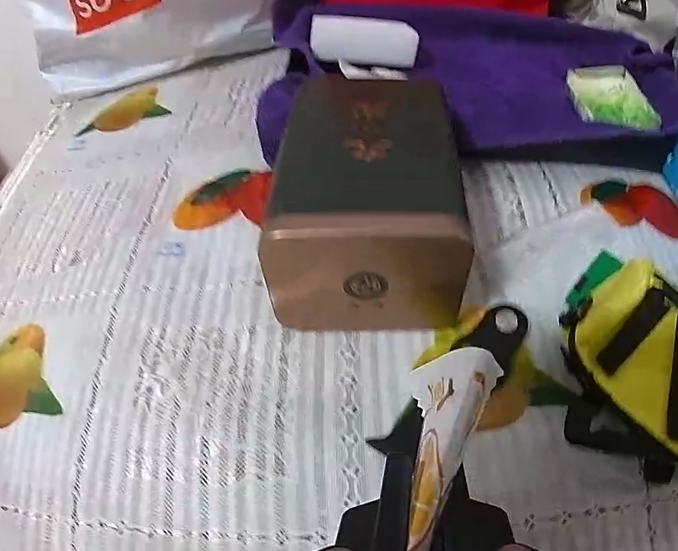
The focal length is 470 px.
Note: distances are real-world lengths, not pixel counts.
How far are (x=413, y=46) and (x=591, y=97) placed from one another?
142 mm

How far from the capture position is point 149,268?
0.245 metres

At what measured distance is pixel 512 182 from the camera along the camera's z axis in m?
0.272

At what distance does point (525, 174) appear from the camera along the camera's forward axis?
0.907 ft

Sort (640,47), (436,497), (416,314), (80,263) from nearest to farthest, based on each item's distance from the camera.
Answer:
(436,497) < (416,314) < (80,263) < (640,47)

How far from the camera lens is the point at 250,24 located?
0.373m

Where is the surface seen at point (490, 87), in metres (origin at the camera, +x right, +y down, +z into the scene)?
(0.114, -0.155, 0.343)

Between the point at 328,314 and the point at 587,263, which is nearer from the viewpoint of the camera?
the point at 328,314

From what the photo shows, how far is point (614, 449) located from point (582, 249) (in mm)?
118

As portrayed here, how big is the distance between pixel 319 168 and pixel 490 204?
0.389 ft

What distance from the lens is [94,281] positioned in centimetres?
24.3

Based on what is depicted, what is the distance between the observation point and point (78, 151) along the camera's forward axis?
0.329 m

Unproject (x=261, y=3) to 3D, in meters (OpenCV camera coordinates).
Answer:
(-0.079, -0.247, 0.370)

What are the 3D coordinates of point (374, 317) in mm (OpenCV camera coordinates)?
(15, 18, 203)

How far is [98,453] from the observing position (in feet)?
0.591

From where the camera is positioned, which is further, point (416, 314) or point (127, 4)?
point (127, 4)

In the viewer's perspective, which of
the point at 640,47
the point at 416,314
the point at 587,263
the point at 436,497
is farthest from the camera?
the point at 640,47

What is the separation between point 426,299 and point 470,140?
0.398 ft

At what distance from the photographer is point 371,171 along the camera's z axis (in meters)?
0.184

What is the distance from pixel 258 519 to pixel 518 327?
0.141 metres

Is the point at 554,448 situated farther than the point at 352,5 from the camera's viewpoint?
No

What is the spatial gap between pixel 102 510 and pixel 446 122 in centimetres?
23.0

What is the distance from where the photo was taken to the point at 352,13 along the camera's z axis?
15.25 inches
